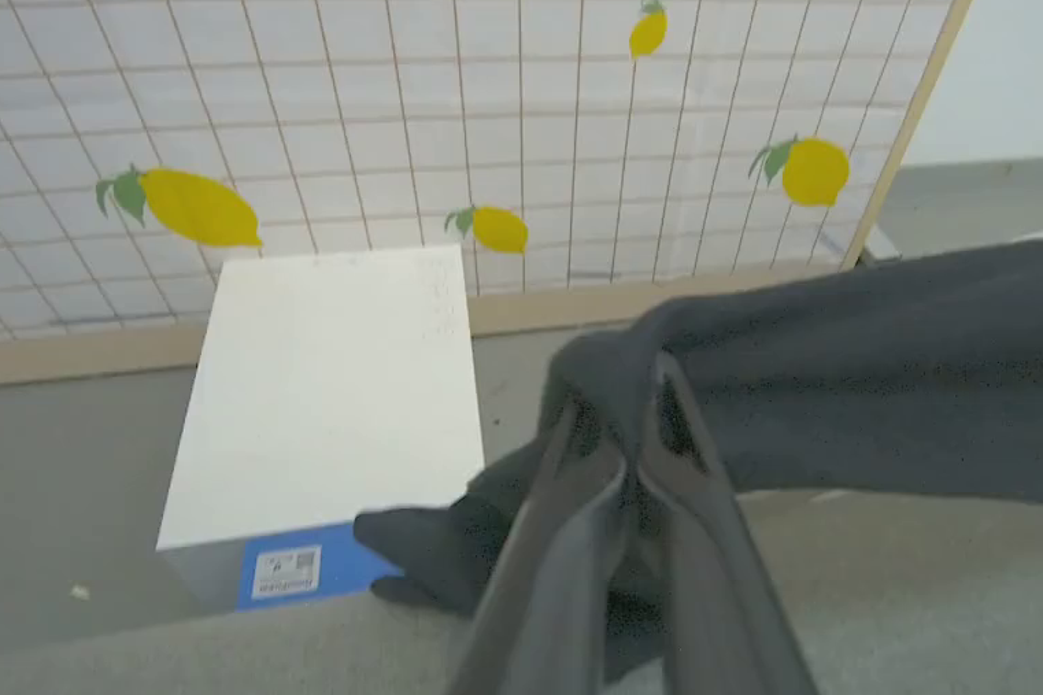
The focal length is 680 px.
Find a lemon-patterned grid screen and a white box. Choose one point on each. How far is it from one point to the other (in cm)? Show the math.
Lemon-patterned grid screen: at (278, 62), depth ~ 51.4 cm
White box: at (326, 391), depth ~ 54.7 cm
Offset across the image ~ 25.6 cm
Depth offset = 54.7 - 51.4 = 3.3 cm
Straight-line distance = sqrt(offset across the image**2 + depth offset**2) = sqrt(25.6**2 + 3.3**2) = 25.8 cm
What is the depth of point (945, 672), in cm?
22.0
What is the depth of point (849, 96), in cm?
65.4
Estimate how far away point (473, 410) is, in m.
0.544
